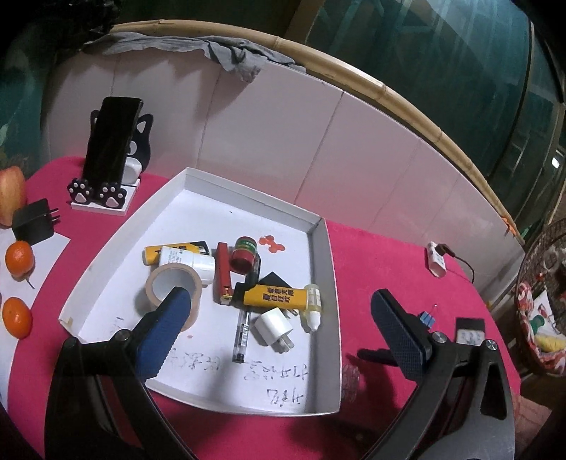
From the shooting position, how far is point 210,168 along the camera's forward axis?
35.8cm

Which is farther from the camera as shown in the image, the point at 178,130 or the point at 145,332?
the point at 178,130

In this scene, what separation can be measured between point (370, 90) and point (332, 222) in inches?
11.17

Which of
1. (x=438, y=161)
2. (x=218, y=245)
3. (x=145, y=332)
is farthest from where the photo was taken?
(x=438, y=161)

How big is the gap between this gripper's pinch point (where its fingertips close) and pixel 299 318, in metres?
0.133

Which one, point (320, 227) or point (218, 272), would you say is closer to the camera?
point (218, 272)

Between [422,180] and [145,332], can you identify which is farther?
[422,180]

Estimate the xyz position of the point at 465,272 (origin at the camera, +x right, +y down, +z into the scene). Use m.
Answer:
(0.834, 0.185, 0.702)

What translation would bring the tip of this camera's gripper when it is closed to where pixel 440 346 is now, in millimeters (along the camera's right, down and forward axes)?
(61, 9, -73)

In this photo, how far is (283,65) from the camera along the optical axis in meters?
0.265

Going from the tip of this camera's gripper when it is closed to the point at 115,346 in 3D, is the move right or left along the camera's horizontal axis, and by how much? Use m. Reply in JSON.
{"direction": "left", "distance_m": 0.063}

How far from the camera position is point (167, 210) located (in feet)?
0.969

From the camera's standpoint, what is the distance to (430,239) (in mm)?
539

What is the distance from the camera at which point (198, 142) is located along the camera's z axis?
326 mm

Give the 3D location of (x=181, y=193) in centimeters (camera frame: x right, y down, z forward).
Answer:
(-16.6, -6.4, 33.6)

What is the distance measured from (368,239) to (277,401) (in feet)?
1.251

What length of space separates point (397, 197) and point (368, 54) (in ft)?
1.301

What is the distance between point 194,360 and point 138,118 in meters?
0.327

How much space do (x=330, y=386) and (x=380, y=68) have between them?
2.250 ft

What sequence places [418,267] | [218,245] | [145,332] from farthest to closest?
1. [418,267]
2. [218,245]
3. [145,332]

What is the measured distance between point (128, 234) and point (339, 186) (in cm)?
36.2

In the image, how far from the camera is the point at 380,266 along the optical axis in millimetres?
392

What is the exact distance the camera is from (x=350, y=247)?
404 mm

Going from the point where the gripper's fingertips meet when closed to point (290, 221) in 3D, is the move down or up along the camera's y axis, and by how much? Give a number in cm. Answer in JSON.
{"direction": "up", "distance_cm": 5.2}

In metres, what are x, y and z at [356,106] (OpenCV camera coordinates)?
(0.131, -0.214, 0.312)

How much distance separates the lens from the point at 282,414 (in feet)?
0.458

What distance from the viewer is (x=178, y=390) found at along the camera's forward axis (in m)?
0.133
